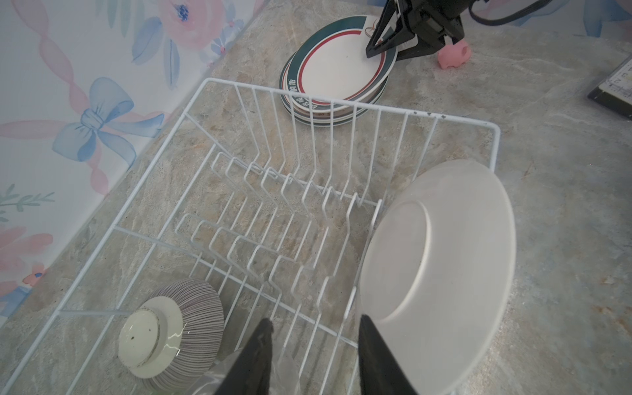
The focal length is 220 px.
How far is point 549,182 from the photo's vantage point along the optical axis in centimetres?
26.8

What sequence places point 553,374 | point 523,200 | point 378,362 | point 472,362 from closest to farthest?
point 378,362 < point 472,362 < point 553,374 < point 523,200

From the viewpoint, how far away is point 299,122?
379 millimetres

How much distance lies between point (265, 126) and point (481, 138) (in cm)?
32.9

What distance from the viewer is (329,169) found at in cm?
33.4

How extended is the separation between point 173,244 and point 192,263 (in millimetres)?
48

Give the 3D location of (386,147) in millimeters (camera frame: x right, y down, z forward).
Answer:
(112, -76, 328)

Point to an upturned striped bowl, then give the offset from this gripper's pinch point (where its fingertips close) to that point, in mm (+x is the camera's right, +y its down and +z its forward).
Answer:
(191,321), offset (-125, 65, 138)

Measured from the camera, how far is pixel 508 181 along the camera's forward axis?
278mm

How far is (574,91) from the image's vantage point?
0.988 ft

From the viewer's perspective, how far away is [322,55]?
0.39 metres

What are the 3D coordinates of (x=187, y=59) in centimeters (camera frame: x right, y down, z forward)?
(-26.1, -28.3, 46.9)

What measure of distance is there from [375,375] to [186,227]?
358mm

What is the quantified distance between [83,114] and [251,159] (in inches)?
11.21

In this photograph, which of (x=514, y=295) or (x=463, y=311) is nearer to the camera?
(x=463, y=311)

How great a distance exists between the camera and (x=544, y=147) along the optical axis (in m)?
0.28

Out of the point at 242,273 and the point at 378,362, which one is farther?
the point at 242,273

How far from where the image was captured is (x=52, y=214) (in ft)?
1.25
